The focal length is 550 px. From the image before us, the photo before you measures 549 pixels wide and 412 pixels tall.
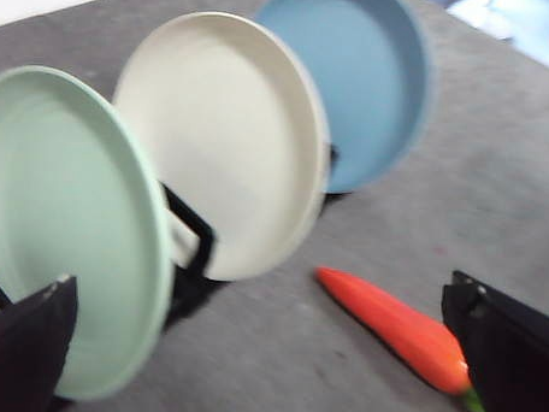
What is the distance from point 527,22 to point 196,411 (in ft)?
9.096

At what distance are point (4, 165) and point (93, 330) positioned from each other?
0.132m

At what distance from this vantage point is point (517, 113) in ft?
2.382

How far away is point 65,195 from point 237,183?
0.127 m

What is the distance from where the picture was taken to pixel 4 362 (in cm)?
10.0

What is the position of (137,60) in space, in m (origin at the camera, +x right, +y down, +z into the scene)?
(-0.112, -0.119, 0.440)

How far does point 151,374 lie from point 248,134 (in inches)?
7.55

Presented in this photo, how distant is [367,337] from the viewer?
46.0cm

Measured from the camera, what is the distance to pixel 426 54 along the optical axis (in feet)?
1.491

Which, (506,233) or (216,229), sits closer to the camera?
(216,229)

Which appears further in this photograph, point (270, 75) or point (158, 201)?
point (270, 75)

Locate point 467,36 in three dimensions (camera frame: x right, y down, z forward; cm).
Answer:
(29.9, -26.3, 84.6)

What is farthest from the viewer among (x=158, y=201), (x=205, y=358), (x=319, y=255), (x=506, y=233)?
(x=506, y=233)

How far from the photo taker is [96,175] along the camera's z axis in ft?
1.148

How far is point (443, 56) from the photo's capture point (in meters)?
0.795

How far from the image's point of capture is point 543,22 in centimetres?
266.5

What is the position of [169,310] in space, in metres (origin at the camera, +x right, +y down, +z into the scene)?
(-0.083, 0.082, 0.434)

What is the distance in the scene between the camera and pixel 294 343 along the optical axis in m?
0.443

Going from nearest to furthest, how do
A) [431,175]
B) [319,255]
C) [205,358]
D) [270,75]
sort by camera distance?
[270,75] < [205,358] < [319,255] < [431,175]

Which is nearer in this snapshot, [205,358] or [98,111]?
[98,111]

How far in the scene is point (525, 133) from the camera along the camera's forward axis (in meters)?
0.701

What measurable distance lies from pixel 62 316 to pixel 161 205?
0.635ft
